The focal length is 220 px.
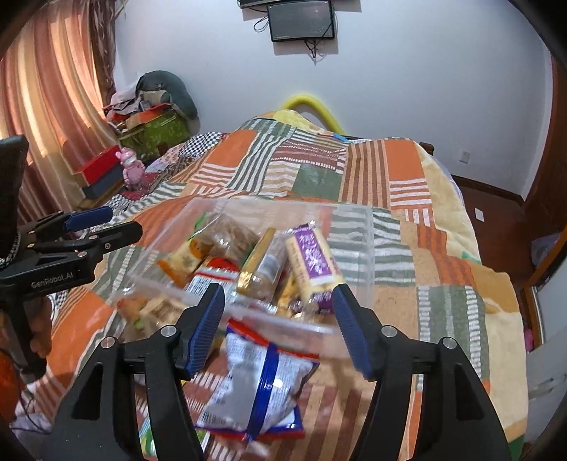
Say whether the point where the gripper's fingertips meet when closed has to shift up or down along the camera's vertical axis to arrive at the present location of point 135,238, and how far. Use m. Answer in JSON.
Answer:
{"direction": "up", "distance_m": 0.034}

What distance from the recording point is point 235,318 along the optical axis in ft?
0.58

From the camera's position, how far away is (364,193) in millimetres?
481

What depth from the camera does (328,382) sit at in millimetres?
168

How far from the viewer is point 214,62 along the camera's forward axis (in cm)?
117.7

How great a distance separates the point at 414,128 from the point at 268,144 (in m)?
1.20

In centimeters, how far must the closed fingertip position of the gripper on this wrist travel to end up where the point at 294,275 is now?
8.7

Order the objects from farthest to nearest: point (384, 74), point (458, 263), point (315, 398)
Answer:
point (384, 74), point (458, 263), point (315, 398)

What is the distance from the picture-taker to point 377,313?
0.21 m

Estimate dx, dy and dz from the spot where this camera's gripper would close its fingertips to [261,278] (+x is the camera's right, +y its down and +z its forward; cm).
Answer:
(-1.6, 0.5, 7.8)

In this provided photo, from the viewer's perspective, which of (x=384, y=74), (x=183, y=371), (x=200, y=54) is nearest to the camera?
(x=183, y=371)

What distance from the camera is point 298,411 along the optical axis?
126 mm

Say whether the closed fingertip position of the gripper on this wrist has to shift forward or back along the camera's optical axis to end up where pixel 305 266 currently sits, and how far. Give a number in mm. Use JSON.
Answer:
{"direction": "forward", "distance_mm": 80}

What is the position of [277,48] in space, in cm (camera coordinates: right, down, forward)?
(-0.1, -121.9, 103.9)

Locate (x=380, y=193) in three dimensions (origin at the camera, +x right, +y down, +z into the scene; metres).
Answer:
(0.242, -0.098, 0.471)

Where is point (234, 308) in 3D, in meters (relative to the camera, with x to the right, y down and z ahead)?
(-0.035, 0.059, 0.168)

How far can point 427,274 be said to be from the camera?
0.728 ft

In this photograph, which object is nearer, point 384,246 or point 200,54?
point 384,246

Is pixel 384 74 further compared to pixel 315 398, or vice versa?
pixel 384 74

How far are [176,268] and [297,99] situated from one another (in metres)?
1.41

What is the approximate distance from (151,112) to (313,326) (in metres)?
1.74

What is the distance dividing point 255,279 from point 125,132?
175.7 cm

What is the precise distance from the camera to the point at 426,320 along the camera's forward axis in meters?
0.19

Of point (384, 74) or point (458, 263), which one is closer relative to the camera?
point (458, 263)

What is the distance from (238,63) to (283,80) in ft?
1.15

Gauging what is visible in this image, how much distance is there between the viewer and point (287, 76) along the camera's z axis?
1.18 meters

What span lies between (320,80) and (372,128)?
0.48 m
